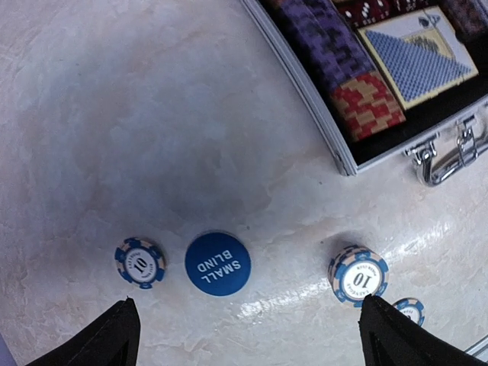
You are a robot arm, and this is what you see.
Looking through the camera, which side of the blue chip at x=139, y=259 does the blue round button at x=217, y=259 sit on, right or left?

Right.

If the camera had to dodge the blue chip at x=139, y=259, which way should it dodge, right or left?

Right.

